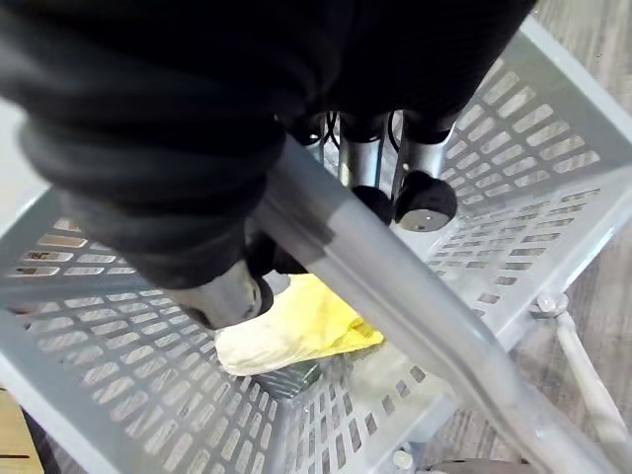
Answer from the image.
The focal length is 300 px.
If you measured from the camera, would point (241, 207) or point (288, 453) be closer?
Answer: point (241, 207)
Estimate the distance that separates point (251, 224) and point (241, 207). Answer in cm. Leave out the unit.
Answer: 3.3
If I drew a straight line from point (361, 304) to point (288, 453), how long would it be in cm? Leave out the unit.
Answer: 24.4
Less than 17 cm between the lens and point (377, 258)? Write 1 for yes and 0 for no.
Answer: 1
I'd like to know the distance between point (457, 330) and point (485, 101). Answer in cm. Leave out the unit.
Answer: 22.9
